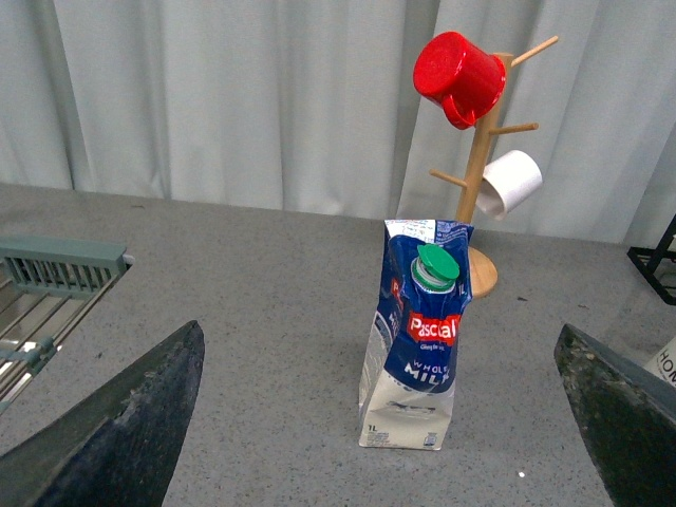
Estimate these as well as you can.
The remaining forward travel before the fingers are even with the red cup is 361 mm.
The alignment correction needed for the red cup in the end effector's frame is 110 mm right and 16 mm up.
